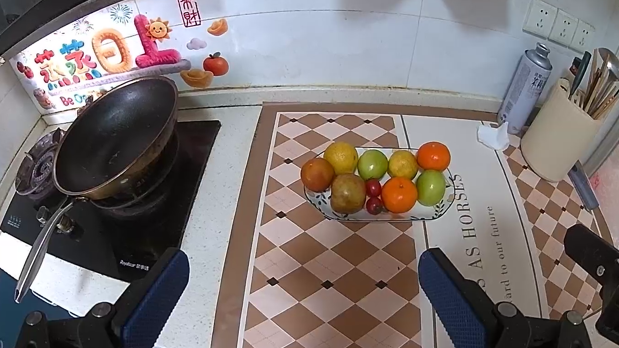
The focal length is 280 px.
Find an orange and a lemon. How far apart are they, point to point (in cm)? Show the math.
Orange: at (397, 192), depth ≈ 43.4 cm
Lemon: at (341, 155), depth ≈ 47.5 cm
Difference across the image ≈ 10.6 cm
Depth difference = 47.5 - 43.4 = 4.1 cm
Total distance = √(difference across the image² + depth difference²) = √(10.6² + 4.1²) = 11.4 cm
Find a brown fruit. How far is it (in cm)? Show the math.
Location: (316, 173)
Opposite edges: (309, 189), (324, 158)
Size in the image = √((324 - 309)² + (189 - 158)²) = 34 px
Real size ≈ 5.6 cm
Distance from the camera = focal length × real size / size in the image = 280 × 5.6 / 34 = 46.1 cm
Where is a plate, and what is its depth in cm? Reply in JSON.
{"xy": [319, 198], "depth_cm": 47.9}
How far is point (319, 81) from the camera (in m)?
0.627
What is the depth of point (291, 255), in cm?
43.3
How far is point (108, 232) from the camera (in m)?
0.461
